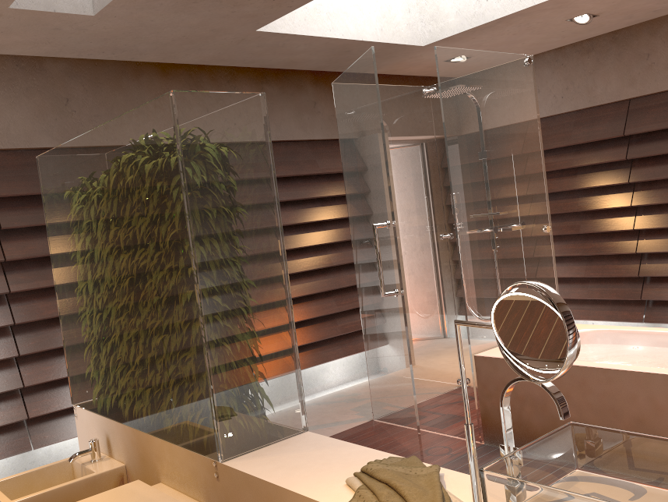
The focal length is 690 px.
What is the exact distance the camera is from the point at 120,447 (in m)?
2.94

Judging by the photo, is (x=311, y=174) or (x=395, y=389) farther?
(x=311, y=174)

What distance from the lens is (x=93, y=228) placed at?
9.35ft

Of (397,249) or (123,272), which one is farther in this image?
(397,249)

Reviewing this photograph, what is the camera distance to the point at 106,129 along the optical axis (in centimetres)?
262

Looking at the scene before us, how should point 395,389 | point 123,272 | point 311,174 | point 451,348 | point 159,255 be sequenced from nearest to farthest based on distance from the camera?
point 159,255 < point 123,272 < point 395,389 < point 451,348 < point 311,174

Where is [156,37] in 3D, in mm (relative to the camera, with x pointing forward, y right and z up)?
(3994, -1018, 1230)

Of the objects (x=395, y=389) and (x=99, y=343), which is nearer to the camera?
(x=99, y=343)

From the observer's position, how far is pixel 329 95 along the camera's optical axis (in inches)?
228

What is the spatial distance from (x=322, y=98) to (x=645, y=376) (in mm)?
3583

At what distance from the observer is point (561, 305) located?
116cm

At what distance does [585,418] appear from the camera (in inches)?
130

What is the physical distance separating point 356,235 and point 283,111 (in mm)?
1624

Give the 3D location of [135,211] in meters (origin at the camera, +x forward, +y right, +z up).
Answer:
(2.51, -0.71, 0.14)

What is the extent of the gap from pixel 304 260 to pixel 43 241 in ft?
6.47

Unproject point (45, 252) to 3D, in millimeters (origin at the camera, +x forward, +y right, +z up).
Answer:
(4261, -1758, -7)

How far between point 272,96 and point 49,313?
2.34m

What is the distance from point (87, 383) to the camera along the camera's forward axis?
315cm

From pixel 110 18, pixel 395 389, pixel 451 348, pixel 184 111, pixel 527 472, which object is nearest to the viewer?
pixel 527 472

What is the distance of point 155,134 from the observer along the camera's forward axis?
2.31 metres

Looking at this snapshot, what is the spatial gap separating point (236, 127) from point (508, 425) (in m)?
1.34

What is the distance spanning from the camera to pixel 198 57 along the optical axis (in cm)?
456

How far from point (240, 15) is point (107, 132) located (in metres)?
1.46
